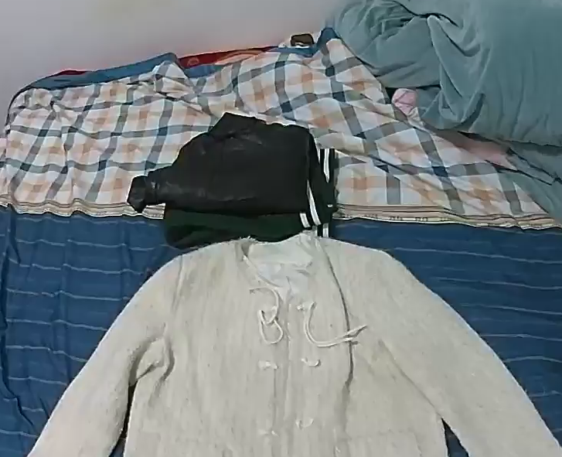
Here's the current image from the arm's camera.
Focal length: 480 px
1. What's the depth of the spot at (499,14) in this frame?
about 0.913 m
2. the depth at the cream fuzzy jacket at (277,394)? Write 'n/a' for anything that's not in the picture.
about 0.818 m
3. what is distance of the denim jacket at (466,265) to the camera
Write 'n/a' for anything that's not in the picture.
n/a
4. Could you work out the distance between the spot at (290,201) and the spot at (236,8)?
about 0.854 m
